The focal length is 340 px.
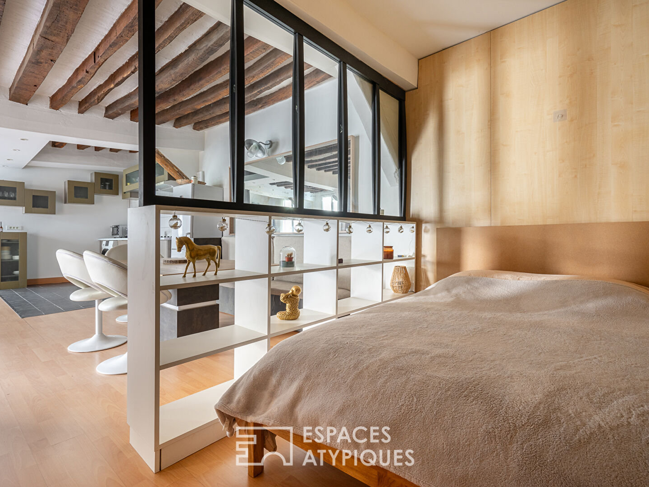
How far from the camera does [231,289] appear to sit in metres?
3.86

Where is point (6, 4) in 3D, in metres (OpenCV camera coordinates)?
(-2.42, -1.81, 2.62)

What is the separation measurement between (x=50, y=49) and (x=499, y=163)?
387 centimetres

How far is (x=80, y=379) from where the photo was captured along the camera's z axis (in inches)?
92.9

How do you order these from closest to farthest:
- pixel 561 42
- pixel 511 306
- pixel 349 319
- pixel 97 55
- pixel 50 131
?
pixel 349 319
pixel 511 306
pixel 561 42
pixel 97 55
pixel 50 131

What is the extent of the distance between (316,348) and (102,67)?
12.5 feet

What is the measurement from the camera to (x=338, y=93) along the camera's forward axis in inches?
107

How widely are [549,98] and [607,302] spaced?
5.24 feet

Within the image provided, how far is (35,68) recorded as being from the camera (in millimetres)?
3226

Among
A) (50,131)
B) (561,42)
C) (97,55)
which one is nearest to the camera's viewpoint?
(561,42)

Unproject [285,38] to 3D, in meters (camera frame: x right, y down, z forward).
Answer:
(-0.26, -1.36, 2.28)

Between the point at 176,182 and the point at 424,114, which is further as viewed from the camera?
the point at 424,114

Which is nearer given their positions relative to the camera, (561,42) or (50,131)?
(561,42)

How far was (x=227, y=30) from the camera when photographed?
6.44 feet

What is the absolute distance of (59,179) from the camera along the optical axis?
23.4 ft

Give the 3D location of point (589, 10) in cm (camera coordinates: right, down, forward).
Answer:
(183, -160, 236)

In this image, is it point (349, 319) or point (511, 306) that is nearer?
point (349, 319)

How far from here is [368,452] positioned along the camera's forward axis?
3.28 ft

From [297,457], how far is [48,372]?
2036mm

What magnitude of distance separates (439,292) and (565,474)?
1.55 metres

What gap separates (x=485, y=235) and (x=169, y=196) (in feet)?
7.82

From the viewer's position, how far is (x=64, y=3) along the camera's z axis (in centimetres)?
245

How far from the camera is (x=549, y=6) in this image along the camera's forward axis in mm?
2527
